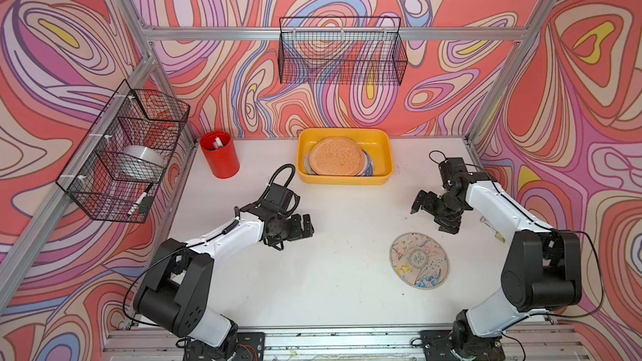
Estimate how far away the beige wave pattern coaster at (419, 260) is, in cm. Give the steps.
Opposite edges: (419, 233), (419, 287)
Real size: about 16.9 cm
Size in pixels = 287 - 233 = 54 px
Focal length: about 290 px
Depth = focal length * real size / size in pixels = 290 * 16.9 / 54 = 90.8 cm
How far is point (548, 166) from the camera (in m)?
0.842
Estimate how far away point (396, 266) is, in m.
0.884
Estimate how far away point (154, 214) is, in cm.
100.2
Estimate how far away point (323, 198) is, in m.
1.055
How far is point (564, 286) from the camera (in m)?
0.463
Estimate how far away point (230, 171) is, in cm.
111.7
